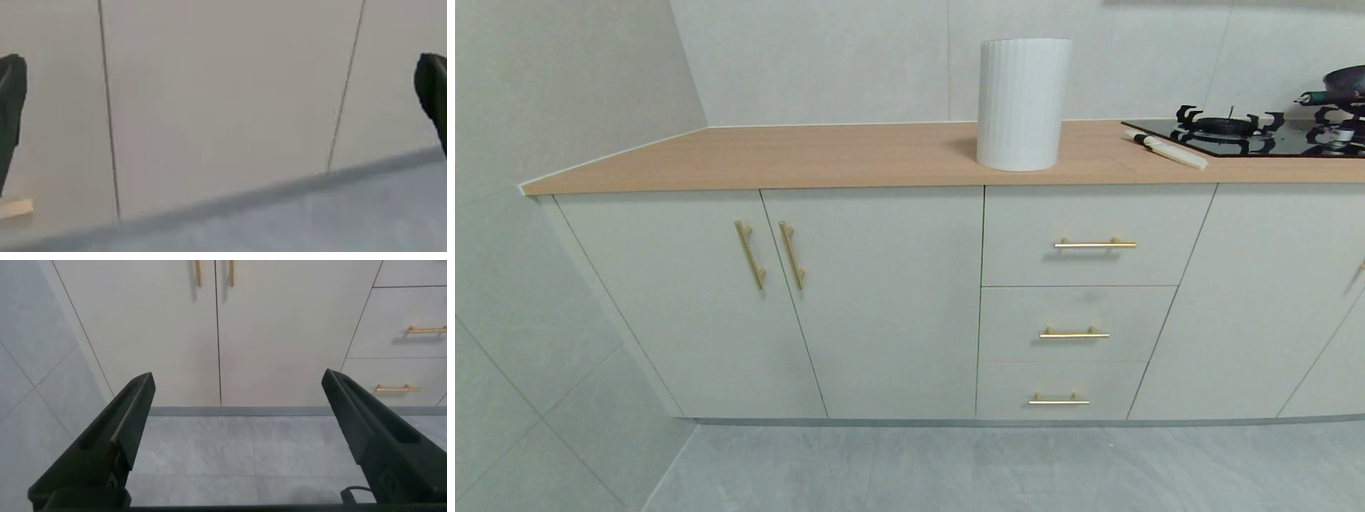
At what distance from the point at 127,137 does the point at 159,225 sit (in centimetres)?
24.9

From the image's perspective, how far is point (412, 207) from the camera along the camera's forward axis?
1110 millimetres

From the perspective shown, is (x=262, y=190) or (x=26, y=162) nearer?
(x=26, y=162)

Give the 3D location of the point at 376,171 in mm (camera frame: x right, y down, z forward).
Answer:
(329, 97, 1161)

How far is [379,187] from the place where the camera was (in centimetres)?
113.4

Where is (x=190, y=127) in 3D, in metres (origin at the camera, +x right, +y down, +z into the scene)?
(-0.056, 0.001, 0.872)

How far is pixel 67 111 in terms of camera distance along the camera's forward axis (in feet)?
2.45

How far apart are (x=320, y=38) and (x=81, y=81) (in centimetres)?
39.6

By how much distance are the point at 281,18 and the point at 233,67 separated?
0.11 meters

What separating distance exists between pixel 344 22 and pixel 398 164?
0.45m

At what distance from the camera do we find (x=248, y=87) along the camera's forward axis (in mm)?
865

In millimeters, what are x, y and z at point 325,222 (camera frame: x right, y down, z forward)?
(200, 189, 1063)

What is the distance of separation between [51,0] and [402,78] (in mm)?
677

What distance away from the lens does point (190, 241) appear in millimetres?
1003

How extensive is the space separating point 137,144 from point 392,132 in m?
0.56

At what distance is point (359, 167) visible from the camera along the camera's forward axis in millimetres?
1166

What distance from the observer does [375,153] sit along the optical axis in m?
1.15

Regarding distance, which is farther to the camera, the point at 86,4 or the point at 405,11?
the point at 405,11

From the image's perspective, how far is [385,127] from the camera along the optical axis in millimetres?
1098

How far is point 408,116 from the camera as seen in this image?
1103 mm

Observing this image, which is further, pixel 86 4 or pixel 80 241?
pixel 80 241
